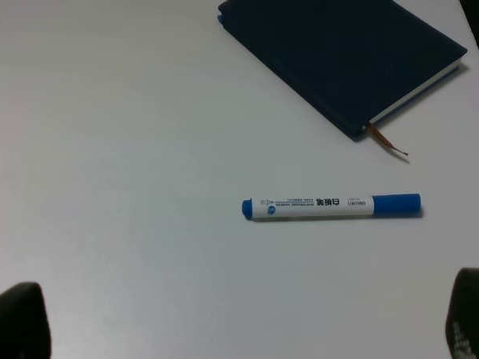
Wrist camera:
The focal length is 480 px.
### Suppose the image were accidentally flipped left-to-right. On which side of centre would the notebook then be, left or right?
left

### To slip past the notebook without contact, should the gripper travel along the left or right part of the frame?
left

